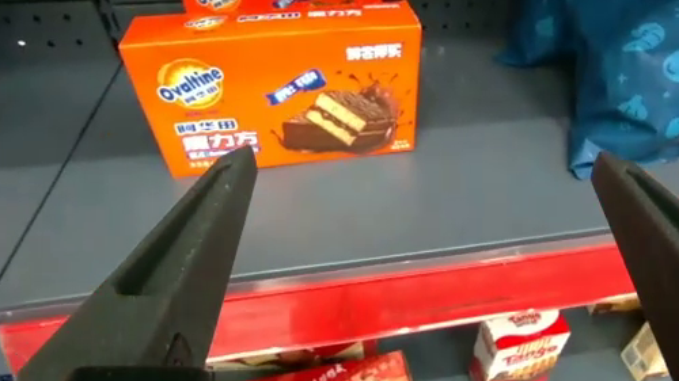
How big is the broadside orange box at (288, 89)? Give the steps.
True size ≈ 17.9 cm
Opposite edges: (139, 98), (417, 82)
Size in pixels = √((417 − 139)² + (98 − 82)²) = 278 px
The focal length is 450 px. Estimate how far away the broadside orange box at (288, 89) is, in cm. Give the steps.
Distance = focal length × true size / size in pixels = 450 × 17.9 / 278 = 29.0 cm
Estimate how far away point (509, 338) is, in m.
0.555
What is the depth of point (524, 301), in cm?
29.1
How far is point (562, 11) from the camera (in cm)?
42.9
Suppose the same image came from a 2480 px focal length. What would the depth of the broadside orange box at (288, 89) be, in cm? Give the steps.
Distance = focal length × true size / size in pixels = 2480 × 17.9 / 278 = 159.7 cm
